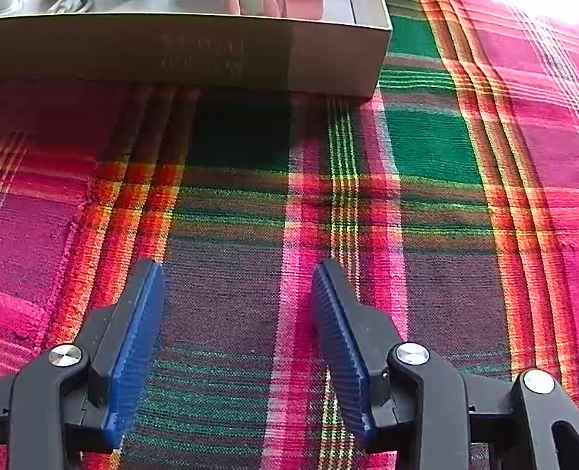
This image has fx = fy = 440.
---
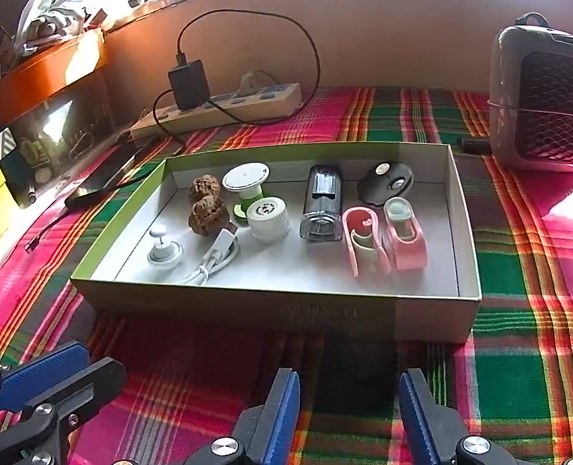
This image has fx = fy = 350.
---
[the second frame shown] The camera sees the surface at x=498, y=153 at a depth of 25.9 centimetres.
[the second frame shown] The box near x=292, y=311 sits 16.2 centimetres from the camera.
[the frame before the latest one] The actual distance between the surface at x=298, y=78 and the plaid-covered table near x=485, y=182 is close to 8.4 centimetres.
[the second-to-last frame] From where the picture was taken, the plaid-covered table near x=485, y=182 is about 15.8 centimetres away.
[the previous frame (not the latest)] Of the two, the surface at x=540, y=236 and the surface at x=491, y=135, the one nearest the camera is the surface at x=540, y=236.
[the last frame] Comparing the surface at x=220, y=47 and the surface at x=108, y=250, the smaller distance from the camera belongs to the surface at x=108, y=250.
